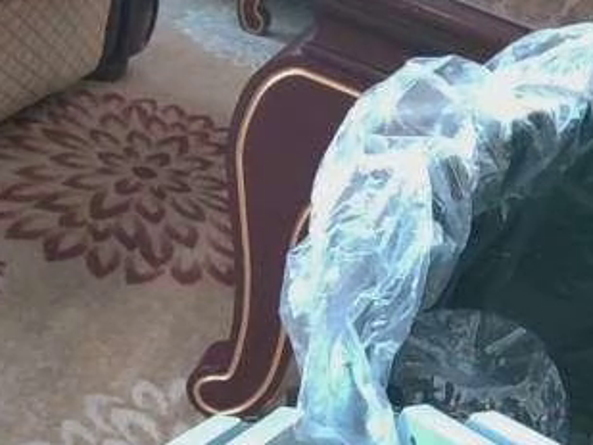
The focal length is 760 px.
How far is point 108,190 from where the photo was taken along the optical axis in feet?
3.808

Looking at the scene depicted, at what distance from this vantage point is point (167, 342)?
36.22 inches

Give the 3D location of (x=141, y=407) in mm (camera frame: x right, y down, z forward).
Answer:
(-169, 201, 819)

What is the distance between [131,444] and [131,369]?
0.363ft

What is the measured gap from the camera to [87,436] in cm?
76.6

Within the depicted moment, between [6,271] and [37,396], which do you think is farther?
[6,271]

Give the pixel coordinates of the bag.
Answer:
[450, 177]

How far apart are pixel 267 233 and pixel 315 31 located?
20.0cm

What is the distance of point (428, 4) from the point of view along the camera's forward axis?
1.851 feet

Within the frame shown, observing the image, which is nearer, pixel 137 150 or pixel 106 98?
pixel 137 150

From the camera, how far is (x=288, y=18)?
7.085ft

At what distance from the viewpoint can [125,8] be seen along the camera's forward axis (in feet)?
4.560

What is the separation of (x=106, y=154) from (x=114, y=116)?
5.81 inches

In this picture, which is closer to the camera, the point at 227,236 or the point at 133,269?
the point at 133,269

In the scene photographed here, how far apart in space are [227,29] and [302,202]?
55.13 inches

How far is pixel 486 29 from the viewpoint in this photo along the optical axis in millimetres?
561

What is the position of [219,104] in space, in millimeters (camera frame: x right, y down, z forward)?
(-158, -243, 1560)

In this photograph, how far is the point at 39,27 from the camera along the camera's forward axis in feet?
3.686
